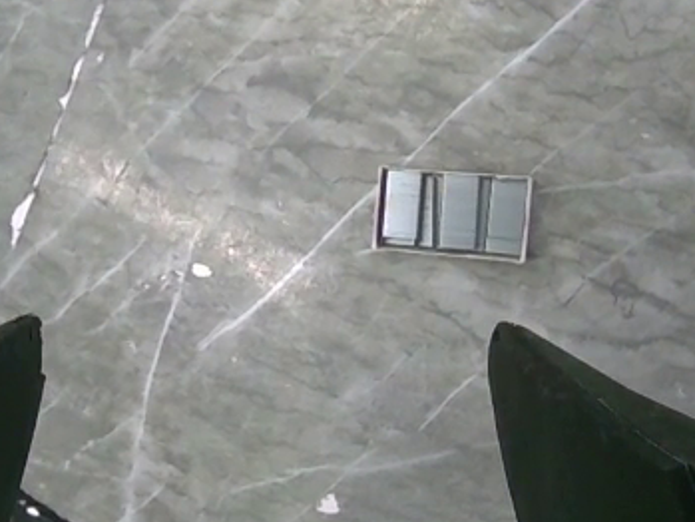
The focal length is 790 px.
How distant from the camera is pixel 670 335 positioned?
0.279 metres

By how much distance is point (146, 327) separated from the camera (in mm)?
324

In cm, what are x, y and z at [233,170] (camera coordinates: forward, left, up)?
(30.7, 4.5, 3.6)

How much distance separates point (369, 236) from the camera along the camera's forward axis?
29.8 centimetres

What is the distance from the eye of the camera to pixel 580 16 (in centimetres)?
27.2

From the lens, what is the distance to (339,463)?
12.30 inches

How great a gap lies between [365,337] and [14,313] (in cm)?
15.8

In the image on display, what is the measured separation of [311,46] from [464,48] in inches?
2.24

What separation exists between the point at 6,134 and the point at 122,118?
5.7cm

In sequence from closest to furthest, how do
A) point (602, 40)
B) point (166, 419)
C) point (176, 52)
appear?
point (602, 40) → point (176, 52) → point (166, 419)

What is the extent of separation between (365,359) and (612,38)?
145mm

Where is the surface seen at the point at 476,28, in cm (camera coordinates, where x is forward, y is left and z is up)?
(28.0, -4.6, 8.3)

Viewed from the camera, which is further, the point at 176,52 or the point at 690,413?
the point at 176,52

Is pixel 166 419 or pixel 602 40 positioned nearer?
pixel 602 40

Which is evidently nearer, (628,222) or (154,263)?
(628,222)

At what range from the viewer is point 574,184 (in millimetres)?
280

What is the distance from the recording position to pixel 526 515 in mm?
129

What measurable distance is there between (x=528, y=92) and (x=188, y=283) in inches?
5.93

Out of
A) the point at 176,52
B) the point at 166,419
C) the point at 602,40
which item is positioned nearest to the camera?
the point at 602,40

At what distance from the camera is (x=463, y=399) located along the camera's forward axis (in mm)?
298

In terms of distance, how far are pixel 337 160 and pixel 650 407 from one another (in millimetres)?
206

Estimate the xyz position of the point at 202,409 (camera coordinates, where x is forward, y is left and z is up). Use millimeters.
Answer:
(323, 60, -61)

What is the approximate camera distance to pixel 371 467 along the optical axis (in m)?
0.310
